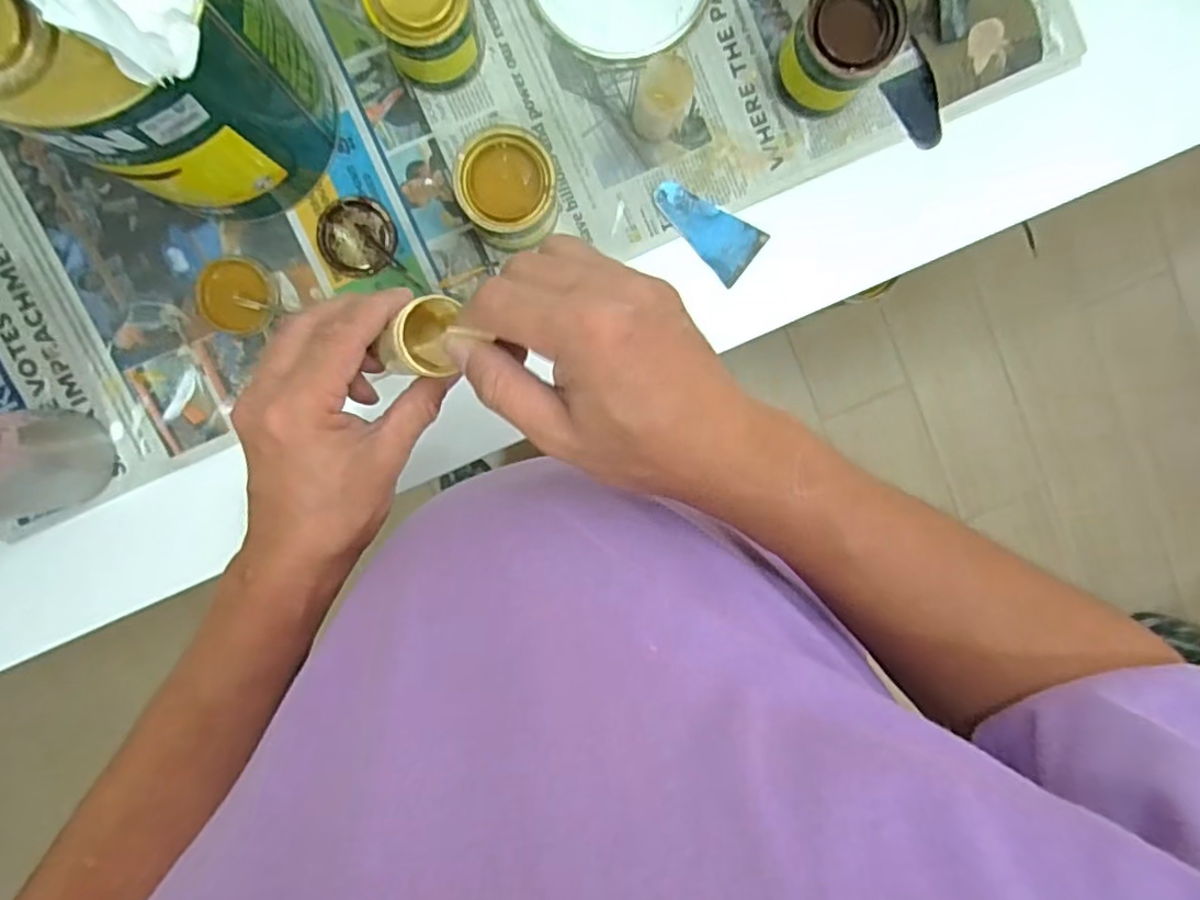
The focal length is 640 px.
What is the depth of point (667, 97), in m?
0.466
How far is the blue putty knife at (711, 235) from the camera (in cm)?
53.8
